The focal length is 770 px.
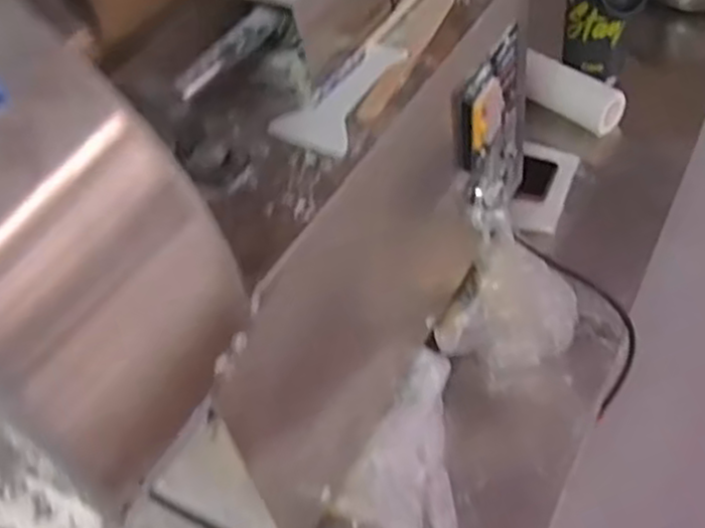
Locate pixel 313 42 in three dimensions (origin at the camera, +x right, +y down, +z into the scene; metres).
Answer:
(-0.030, -0.181, 0.631)

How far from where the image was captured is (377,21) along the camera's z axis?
0.641 metres

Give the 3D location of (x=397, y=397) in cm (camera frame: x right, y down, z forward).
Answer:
(4.7, 13.1, 76.9)

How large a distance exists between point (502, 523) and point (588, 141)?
62.5cm

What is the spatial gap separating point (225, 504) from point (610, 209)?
592 mm

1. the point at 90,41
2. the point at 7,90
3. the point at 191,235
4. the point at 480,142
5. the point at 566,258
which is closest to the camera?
the point at 7,90

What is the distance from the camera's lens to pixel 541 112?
114.4cm

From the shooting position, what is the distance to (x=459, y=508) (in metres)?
0.744

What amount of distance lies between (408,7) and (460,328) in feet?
0.966

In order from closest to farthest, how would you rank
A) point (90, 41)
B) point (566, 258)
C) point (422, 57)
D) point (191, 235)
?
point (191, 235), point (90, 41), point (422, 57), point (566, 258)

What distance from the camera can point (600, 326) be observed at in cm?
87.2

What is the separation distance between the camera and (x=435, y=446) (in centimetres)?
77.6

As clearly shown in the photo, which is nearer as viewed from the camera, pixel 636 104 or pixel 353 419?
pixel 353 419

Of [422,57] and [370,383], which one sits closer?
[422,57]

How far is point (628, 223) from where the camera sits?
951 mm

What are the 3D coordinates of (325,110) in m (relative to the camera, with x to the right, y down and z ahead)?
(-0.018, -0.114, 0.572)

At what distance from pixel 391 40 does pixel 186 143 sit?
205mm

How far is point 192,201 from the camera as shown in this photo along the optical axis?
0.405 metres

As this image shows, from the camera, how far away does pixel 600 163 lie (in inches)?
44.47

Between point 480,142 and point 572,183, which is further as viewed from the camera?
point 572,183

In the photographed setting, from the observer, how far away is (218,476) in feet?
2.245

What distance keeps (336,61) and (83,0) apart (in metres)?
0.193

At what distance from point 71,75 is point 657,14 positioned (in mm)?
1209
